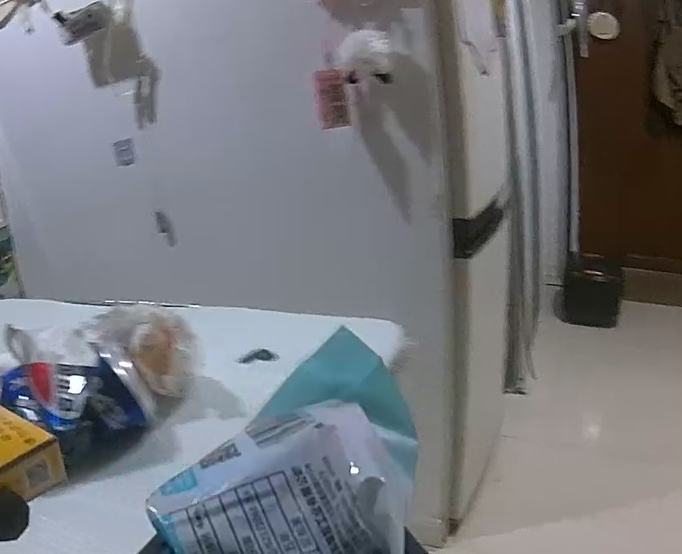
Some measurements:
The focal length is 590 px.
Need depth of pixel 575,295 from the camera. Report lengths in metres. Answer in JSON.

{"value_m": 2.30}

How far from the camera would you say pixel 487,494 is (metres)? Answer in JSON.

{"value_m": 1.36}

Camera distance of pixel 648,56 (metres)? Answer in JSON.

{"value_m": 2.47}

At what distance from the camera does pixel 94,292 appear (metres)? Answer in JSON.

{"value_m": 1.37}

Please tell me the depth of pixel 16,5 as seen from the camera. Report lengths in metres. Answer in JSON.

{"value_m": 1.19}

